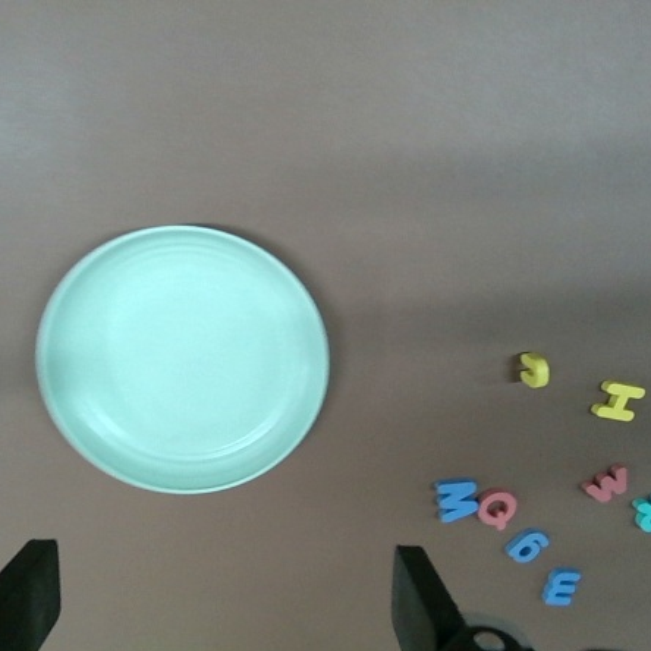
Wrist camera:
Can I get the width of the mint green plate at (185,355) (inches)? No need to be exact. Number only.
8
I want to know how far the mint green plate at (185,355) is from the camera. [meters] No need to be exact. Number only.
0.42
